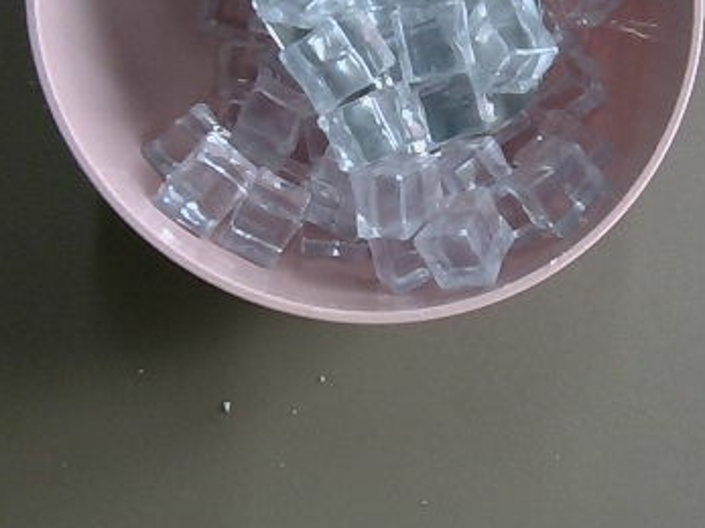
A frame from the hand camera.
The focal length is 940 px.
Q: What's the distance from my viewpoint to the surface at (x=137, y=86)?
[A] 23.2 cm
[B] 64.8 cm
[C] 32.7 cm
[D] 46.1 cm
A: [C] 32.7 cm
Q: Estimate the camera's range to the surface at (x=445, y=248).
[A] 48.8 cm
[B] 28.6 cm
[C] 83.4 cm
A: [B] 28.6 cm
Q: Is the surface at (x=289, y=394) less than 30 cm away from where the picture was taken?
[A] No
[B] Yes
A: [A] No
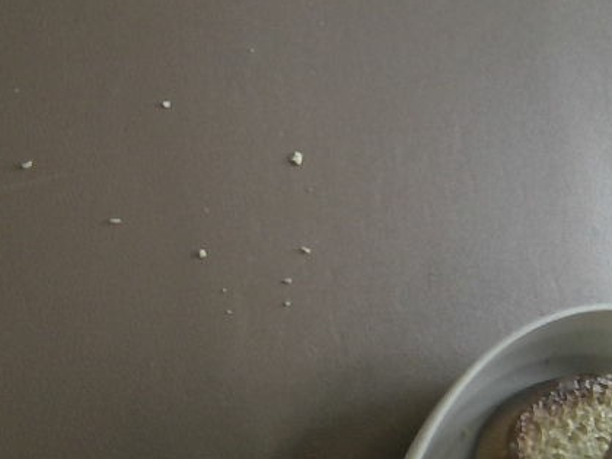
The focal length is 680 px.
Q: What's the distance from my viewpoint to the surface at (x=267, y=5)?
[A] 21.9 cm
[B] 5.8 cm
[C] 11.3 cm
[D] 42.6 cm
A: [A] 21.9 cm
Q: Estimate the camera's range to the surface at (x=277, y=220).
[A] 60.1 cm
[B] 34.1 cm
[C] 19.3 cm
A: [C] 19.3 cm
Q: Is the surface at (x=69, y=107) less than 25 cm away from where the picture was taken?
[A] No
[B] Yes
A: [B] Yes
